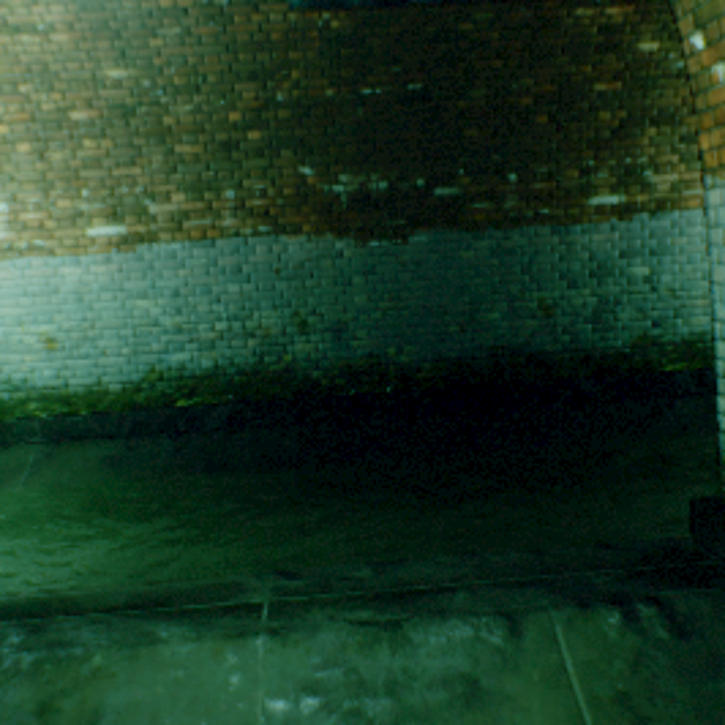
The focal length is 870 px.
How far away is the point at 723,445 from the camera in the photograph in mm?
4326

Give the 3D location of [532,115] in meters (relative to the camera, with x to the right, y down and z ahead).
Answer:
(1.68, -2.44, 8.52)

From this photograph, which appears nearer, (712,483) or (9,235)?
(712,483)

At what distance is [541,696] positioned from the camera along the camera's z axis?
3469mm

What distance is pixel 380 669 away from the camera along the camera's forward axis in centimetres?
360

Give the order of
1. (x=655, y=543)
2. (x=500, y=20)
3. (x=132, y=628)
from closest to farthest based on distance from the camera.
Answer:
(x=132, y=628), (x=655, y=543), (x=500, y=20)

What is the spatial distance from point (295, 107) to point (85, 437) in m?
3.84

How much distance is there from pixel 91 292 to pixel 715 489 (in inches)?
237

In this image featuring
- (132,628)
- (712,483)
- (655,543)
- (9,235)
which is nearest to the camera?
(132,628)

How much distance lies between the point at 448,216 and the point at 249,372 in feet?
8.34

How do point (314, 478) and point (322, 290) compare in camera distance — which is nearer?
point (314, 478)

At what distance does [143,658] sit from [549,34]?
6712 millimetres

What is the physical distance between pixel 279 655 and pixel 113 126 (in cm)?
613

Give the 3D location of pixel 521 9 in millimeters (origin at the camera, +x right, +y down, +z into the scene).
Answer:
(1461, -3235, 7876)

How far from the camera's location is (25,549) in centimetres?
681

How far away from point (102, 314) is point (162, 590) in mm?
4856

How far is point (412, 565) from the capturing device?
14.7ft

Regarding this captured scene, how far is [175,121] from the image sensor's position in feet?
27.2

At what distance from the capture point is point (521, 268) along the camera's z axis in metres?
8.84

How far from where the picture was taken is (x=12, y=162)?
27.4 ft

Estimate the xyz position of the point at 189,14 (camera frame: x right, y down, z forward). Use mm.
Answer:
(-1530, -3086, 7650)

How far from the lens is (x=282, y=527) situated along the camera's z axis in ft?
22.7

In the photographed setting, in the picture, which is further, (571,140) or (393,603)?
(571,140)
